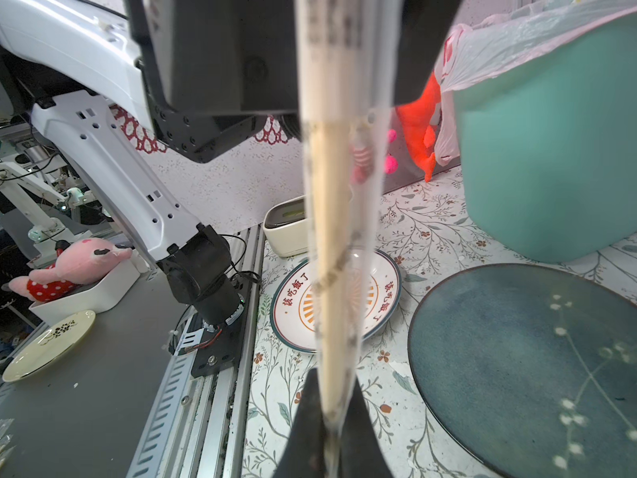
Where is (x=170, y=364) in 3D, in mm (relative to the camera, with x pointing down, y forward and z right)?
(179, 425, -226)

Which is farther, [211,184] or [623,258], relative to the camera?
[211,184]

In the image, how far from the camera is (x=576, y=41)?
203 mm

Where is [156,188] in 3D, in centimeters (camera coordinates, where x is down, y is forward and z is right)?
(-6.1, 35.0, -20.5)

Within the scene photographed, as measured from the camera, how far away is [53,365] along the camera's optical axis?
21.01 inches

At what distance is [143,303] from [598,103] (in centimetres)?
77.7

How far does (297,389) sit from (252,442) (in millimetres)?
65

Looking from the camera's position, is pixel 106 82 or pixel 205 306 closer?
pixel 106 82

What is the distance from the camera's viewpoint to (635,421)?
188mm

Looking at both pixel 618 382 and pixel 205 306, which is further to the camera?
pixel 205 306

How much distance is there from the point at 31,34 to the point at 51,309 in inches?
23.76

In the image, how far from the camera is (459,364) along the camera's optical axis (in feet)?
0.869

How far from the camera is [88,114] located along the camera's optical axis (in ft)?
1.020

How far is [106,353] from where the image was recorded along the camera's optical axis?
1.668 feet

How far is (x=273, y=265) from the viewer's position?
21.71 inches

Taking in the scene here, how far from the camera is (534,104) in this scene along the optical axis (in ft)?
0.809

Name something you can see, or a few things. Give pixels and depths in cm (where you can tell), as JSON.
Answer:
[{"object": "disposable chopsticks", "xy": [327, 214]}, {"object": "packaging", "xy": [370, 187]}, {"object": "blue plate", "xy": [532, 352], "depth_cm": 25.2}, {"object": "bin", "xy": [573, 166], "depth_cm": 25.8}]

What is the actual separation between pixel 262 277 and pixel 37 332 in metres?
0.589
